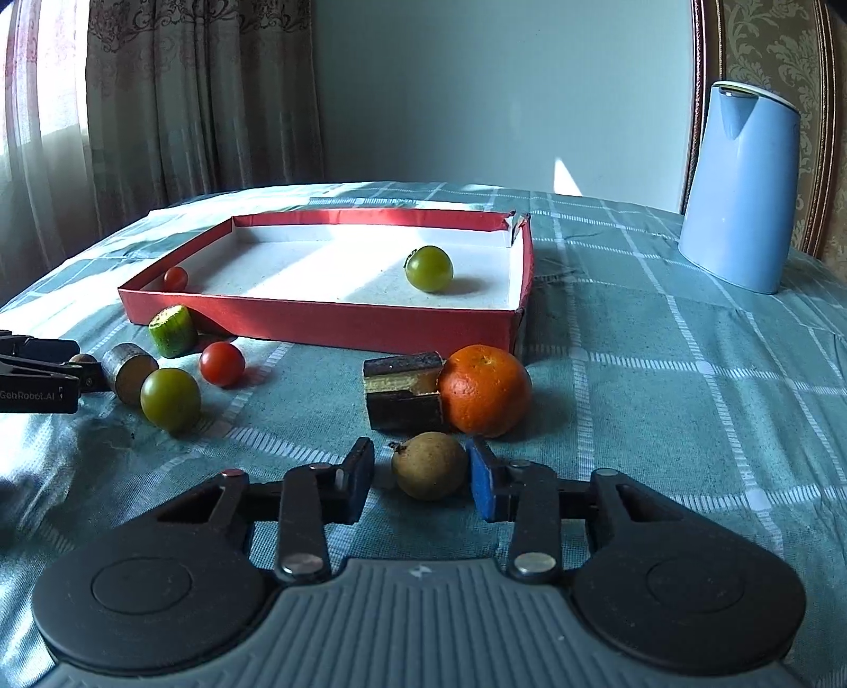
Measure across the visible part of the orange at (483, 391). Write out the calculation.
Physical size ≈ 4.2 cm
Opposite edges: (439, 377), (528, 406)
Size in pixels = √((528 − 439)² + (406 − 377)²) = 94 px
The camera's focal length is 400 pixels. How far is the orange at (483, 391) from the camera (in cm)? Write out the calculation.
Depth = focal length × physical size / size in pixels = 400 × 4.2 / 94 = 17.9 cm
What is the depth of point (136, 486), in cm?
14.5
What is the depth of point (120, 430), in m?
0.177
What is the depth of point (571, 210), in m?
0.517
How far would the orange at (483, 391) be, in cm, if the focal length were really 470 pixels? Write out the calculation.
Depth = focal length × physical size / size in pixels = 470 × 4.2 / 94 = 21.0 cm
